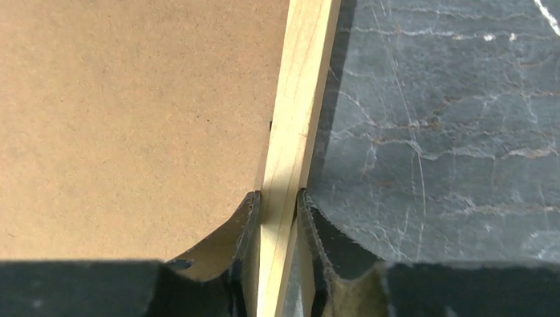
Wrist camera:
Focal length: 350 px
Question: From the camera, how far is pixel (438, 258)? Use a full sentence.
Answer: The depth of pixel (438, 258) is 14.3 cm.

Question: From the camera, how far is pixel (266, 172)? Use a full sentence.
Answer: The depth of pixel (266, 172) is 15.1 cm.

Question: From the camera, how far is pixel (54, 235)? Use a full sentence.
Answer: The depth of pixel (54, 235) is 20.3 cm.

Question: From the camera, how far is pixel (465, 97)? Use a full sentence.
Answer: The depth of pixel (465, 97) is 12.5 cm.

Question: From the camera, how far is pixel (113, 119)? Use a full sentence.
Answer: The depth of pixel (113, 119) is 17.2 cm.

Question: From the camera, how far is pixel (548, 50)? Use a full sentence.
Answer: The depth of pixel (548, 50) is 11.3 cm.

